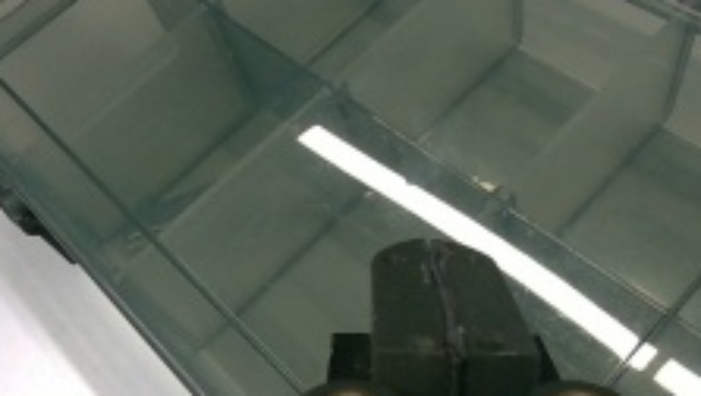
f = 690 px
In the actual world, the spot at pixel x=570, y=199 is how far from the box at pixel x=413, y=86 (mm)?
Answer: 49
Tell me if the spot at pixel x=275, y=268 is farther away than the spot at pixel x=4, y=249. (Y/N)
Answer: N
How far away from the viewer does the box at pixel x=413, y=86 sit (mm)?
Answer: 178
